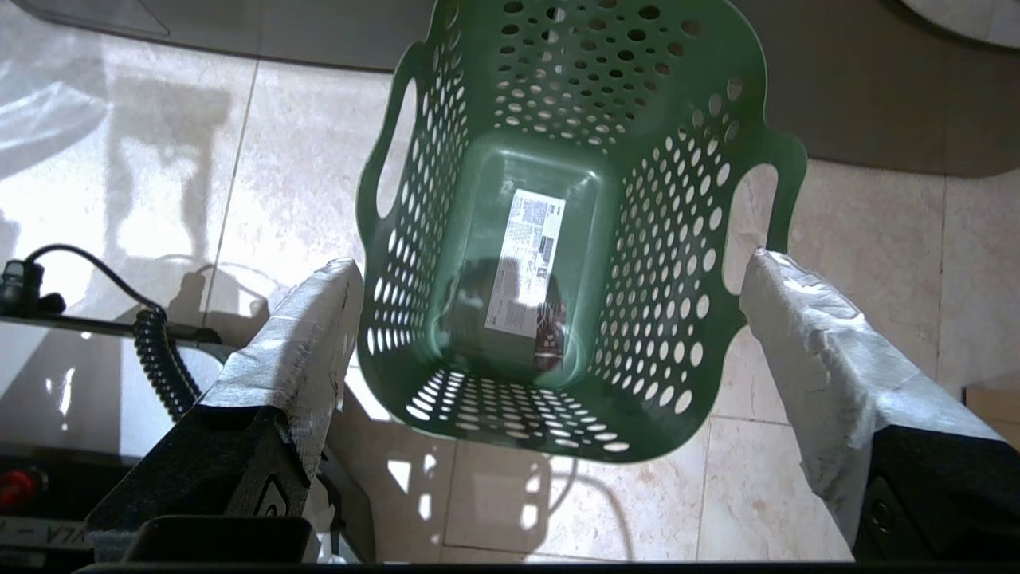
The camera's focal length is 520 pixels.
Side to side, the width of the white label at pixel 529,237 is about 7 cm.
Physically, the white label at pixel 529,237 is about 19 cm in length.
distance from the green laundry basket at pixel 590,124 to the white label at pixel 529,237 is roughly 17 cm
